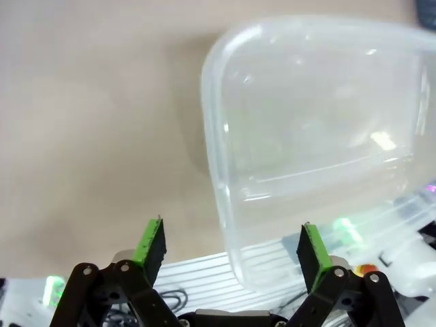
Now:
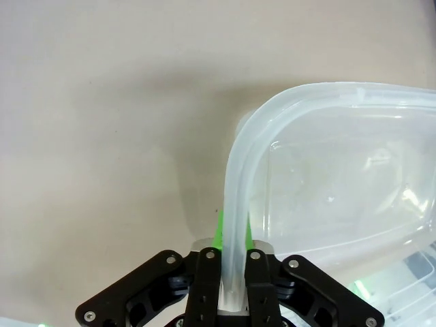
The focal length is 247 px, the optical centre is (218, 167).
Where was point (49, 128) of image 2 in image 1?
[52, 81]
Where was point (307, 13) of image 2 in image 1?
out of view
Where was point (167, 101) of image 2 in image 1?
[154, 46]
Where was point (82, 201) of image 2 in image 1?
[84, 143]
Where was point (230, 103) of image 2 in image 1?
[208, 45]
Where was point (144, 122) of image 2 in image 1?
[134, 66]
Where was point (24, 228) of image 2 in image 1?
[32, 178]
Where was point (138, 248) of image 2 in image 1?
[135, 182]
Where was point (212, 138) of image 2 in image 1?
[194, 76]
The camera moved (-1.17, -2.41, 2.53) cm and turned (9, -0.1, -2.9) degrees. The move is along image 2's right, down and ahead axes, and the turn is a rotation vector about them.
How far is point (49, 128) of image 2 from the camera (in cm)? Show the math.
Match in image 1: (52, 81)
Lens distortion: too large to triangulate
Estimated depth ≈ 15.5 cm
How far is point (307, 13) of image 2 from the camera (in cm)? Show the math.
Match in image 1: out of view, so can't triangulate
Estimated depth ≈ 15.6 cm
